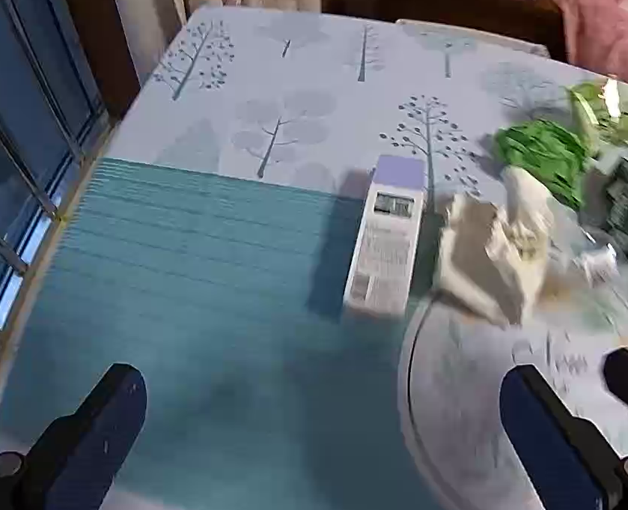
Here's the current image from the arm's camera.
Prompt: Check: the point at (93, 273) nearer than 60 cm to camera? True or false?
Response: true

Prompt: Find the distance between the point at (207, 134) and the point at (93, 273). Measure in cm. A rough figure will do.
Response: 14

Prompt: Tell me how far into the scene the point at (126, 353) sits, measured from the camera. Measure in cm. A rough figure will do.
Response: 27

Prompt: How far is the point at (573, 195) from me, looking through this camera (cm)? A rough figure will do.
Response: 32

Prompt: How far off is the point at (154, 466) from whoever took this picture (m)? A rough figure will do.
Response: 0.24

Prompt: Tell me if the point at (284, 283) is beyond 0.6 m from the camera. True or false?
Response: false

